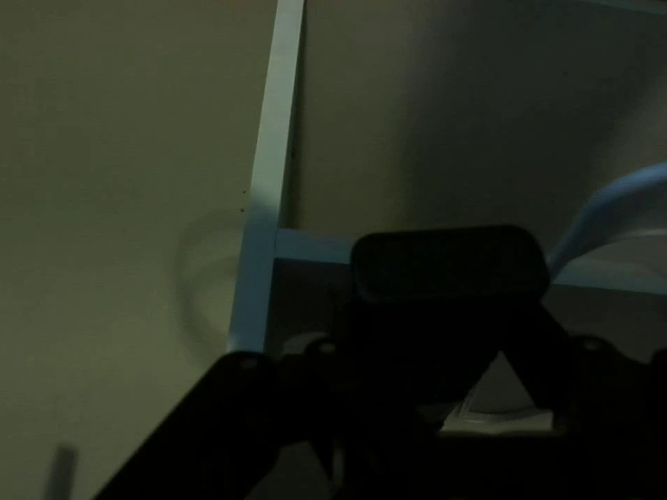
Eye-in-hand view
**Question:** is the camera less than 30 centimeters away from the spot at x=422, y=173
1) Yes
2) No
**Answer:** 2)

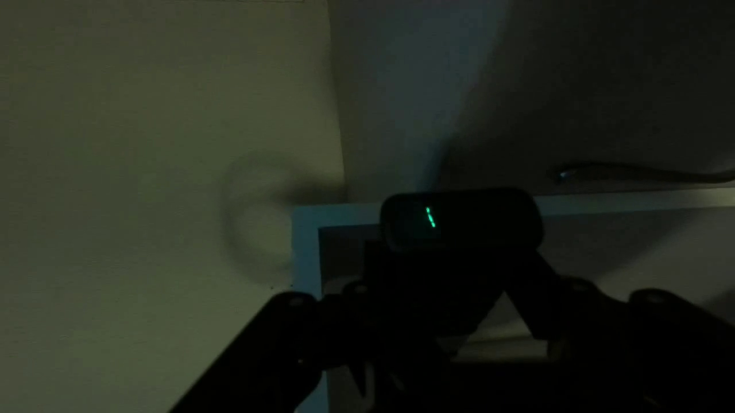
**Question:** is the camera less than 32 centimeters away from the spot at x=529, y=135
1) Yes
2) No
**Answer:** 1)

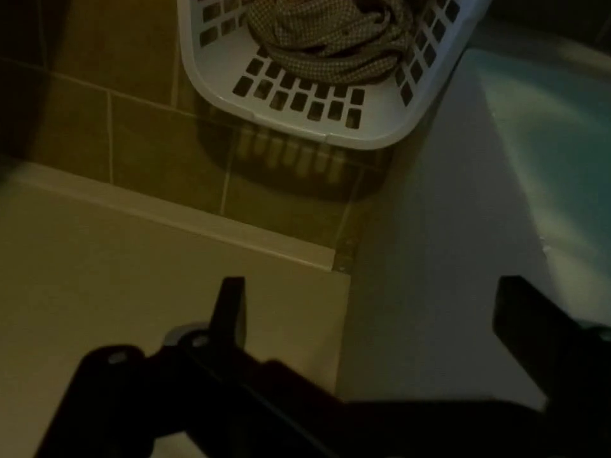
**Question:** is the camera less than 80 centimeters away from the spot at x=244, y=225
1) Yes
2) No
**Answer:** 2)

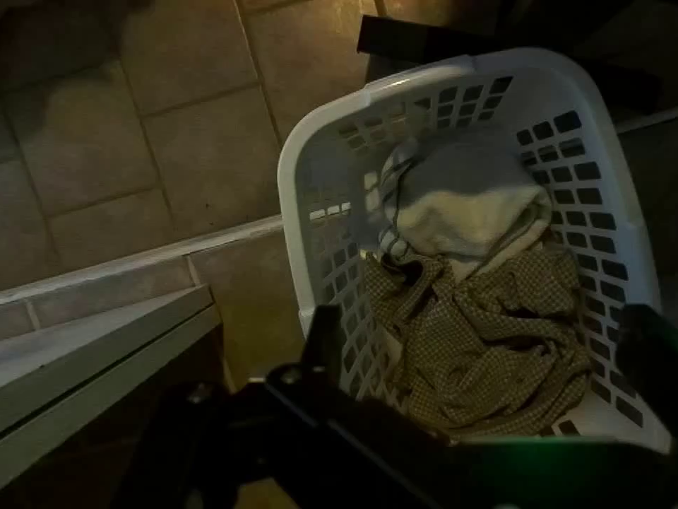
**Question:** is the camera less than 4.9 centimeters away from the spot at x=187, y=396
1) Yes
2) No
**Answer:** 2)

